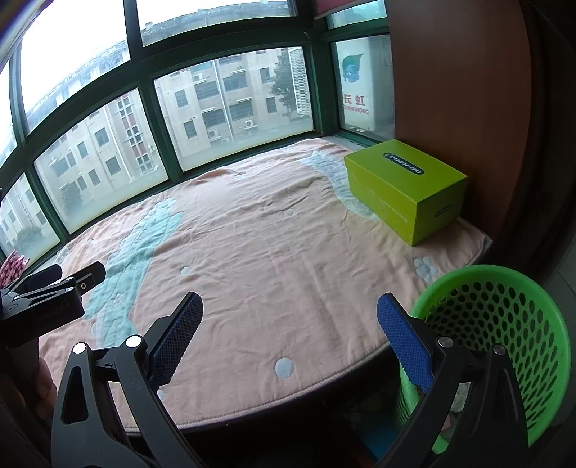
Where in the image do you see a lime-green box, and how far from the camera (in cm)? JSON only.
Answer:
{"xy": [407, 187], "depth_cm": 29.4}

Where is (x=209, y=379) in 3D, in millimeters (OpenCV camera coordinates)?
(-97, 177, 212)

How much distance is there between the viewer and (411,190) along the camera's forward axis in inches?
11.30

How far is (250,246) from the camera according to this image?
39.2 centimetres

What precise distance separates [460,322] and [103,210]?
3.691 feet

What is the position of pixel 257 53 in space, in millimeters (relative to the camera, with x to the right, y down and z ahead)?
(-116, -642, 601)

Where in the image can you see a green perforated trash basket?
[497,324]

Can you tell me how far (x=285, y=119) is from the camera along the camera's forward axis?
0.801 metres

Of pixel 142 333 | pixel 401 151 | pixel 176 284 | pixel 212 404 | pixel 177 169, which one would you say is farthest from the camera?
pixel 177 169

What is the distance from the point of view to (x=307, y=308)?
0.274 m

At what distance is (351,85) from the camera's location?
2.919 ft

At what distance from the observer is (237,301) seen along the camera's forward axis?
0.994 ft

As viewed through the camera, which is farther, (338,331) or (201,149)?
(201,149)

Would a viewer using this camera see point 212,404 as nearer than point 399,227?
Yes

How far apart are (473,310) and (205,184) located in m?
0.742

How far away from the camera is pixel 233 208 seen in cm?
50.3

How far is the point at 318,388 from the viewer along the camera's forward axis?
0.193m

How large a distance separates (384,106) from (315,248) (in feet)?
2.931

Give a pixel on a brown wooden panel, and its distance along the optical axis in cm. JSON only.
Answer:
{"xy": [461, 108], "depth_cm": 24.7}

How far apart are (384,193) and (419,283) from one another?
0.155 metres
